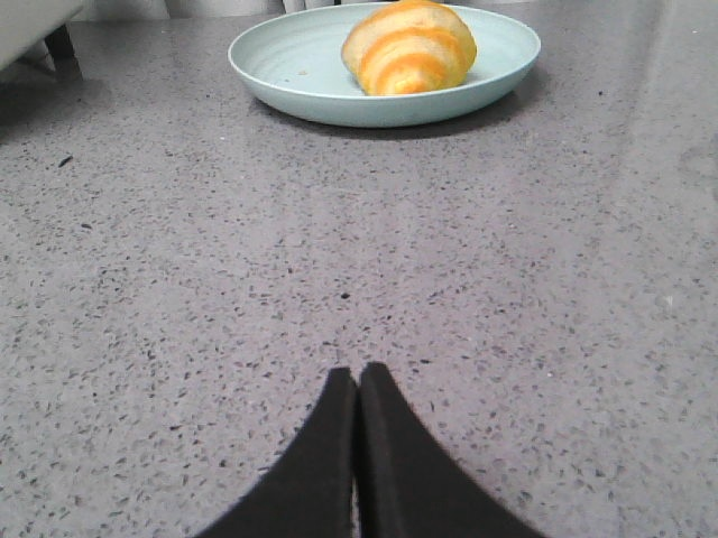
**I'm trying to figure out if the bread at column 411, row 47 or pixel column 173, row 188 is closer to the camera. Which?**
Pixel column 173, row 188 is closest.

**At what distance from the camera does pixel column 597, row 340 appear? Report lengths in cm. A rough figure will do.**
Approximately 18cm.

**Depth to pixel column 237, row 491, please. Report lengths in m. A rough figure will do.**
0.15m, roughly.

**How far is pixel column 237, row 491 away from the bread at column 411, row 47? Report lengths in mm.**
~257mm

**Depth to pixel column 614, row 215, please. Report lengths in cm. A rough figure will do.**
Approximately 24cm.

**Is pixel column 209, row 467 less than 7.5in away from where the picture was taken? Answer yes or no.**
yes

